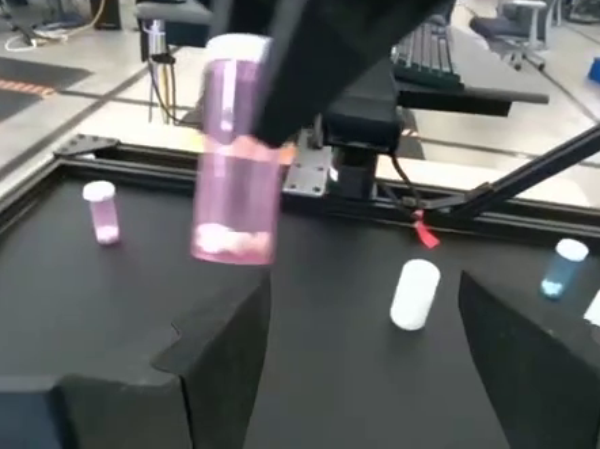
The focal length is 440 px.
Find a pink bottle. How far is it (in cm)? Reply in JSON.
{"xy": [236, 200], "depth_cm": 12.3}
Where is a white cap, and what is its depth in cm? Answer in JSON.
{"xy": [421, 273], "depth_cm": 37.7}
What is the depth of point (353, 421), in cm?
32.4
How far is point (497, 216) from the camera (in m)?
0.551
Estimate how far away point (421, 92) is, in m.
0.807
